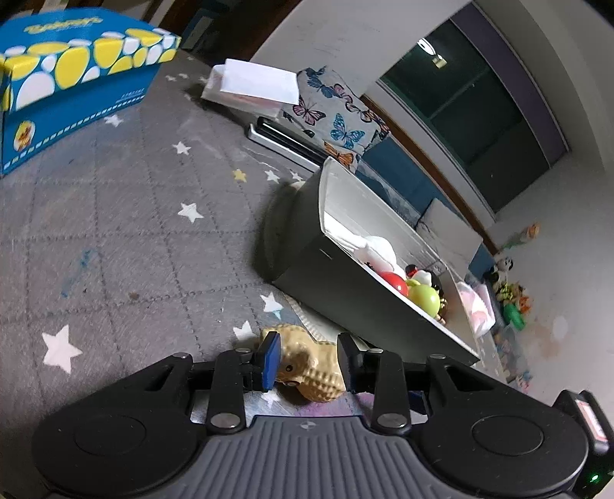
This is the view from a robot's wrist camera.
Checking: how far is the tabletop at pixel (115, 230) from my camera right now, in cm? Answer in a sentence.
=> The z-distance from the camera to the tabletop at pixel (115, 230) is 16.8 cm.
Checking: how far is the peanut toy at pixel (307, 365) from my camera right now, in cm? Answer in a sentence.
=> The z-distance from the camera to the peanut toy at pixel (307, 365) is 16.2 cm.
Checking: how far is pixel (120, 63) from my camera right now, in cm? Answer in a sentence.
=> The z-distance from the camera to pixel (120, 63) is 15.6 cm.
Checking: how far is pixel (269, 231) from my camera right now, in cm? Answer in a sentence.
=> The z-distance from the camera to pixel (269, 231) is 29.0 cm.
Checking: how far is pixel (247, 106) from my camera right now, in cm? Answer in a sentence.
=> The z-distance from the camera to pixel (247, 106) is 36.7 cm.
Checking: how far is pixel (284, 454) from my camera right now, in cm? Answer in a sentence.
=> The z-distance from the camera to pixel (284, 454) is 5.1 cm.
